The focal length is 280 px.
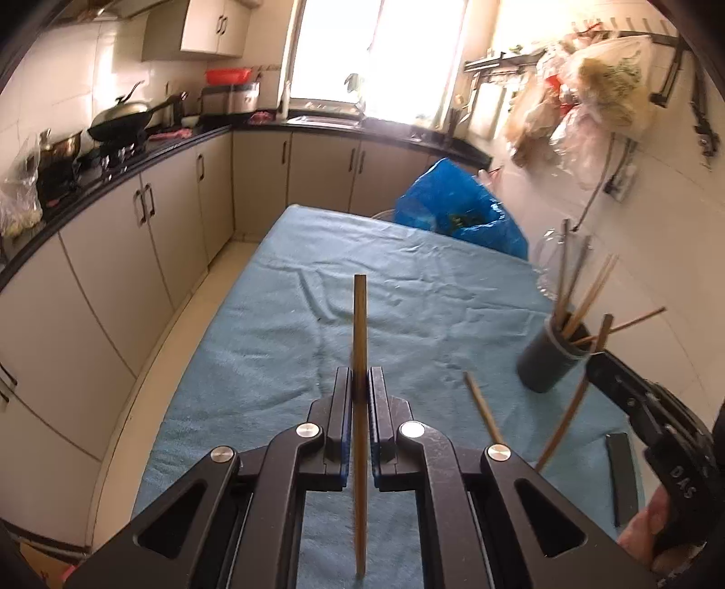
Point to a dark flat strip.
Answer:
(619, 476)

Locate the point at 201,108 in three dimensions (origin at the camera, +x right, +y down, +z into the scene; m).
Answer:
(-0.891, -1.101, 1.092)

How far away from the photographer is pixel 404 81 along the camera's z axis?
1.48 m

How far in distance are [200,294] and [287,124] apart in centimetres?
102.5

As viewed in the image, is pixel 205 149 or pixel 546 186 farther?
pixel 205 149

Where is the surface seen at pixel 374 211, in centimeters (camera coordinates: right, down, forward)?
(8.3, -52.5, 154.2)

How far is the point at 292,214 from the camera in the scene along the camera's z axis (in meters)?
0.56

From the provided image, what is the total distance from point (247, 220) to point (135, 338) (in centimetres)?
105.2

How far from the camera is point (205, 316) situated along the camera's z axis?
3.992 ft

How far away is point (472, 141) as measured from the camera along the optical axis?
1.50 meters

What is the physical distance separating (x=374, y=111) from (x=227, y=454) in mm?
2143

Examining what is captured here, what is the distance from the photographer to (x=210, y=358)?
281mm

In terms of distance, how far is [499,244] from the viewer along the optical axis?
677 millimetres

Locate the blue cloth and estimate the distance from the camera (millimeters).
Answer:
(281, 345), 320 millimeters

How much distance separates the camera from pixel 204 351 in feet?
0.93

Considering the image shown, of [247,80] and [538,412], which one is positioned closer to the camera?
[538,412]

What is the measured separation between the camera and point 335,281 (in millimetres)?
425

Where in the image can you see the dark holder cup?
[551, 363]

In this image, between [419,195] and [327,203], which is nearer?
[419,195]

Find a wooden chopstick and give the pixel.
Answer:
(360,326)

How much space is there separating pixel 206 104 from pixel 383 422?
1.74 meters
